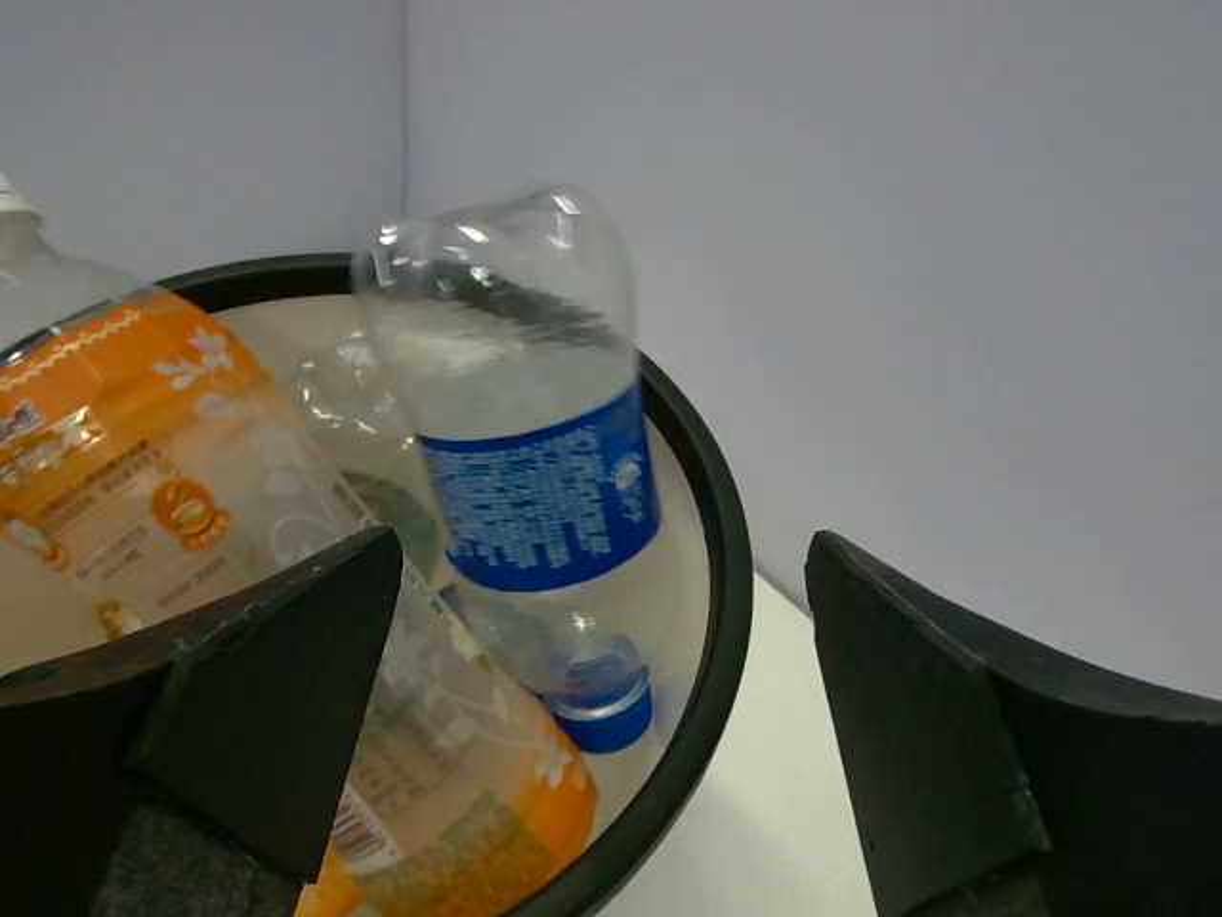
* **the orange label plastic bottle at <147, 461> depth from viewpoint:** 14.8 cm
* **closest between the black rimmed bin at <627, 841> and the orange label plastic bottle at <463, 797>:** the black rimmed bin
